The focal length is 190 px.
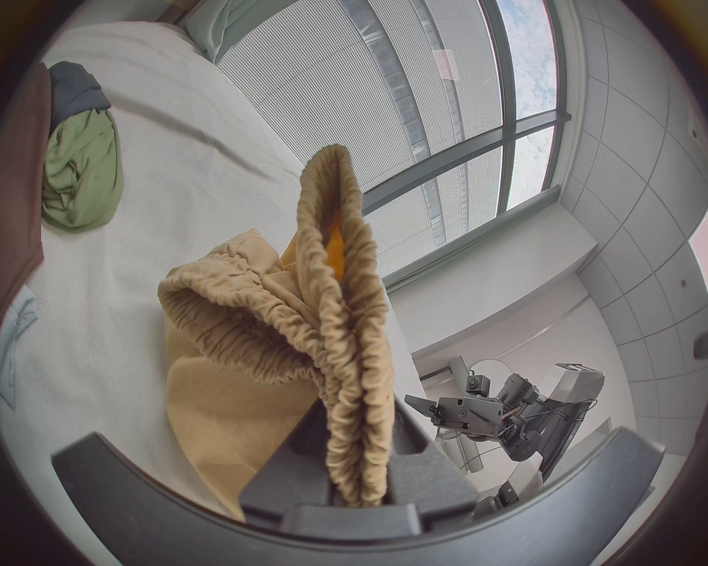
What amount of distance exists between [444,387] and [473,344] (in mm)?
677

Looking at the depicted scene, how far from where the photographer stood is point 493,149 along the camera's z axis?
1.101 metres

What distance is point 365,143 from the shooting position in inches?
41.11

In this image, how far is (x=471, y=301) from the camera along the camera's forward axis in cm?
180.6

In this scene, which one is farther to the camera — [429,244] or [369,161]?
[429,244]

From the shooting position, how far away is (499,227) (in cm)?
176.5

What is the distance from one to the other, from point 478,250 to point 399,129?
1.537m

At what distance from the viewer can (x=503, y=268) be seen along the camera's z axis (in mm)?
1724

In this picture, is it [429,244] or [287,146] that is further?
[429,244]

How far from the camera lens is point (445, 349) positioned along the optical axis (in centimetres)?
231.6

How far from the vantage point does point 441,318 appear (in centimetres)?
190.2

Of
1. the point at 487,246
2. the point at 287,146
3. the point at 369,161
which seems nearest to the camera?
the point at 287,146

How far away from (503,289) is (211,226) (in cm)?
228.6

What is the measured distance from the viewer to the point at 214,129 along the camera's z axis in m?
0.289

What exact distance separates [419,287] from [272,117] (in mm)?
1995

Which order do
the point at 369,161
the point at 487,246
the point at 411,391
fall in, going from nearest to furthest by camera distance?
1. the point at 411,391
2. the point at 369,161
3. the point at 487,246

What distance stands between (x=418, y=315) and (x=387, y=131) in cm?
173.2

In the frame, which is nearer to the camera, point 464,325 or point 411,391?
point 411,391

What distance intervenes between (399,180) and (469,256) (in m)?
1.225

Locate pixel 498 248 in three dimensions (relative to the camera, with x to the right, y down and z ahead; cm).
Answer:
(160.3, -38.8, 179.1)

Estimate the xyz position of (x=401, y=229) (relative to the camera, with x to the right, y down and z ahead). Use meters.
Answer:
(0.439, -0.503, 1.709)

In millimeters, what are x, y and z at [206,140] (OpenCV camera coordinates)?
(-289, -280, 257)

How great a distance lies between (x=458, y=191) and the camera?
1.513 meters
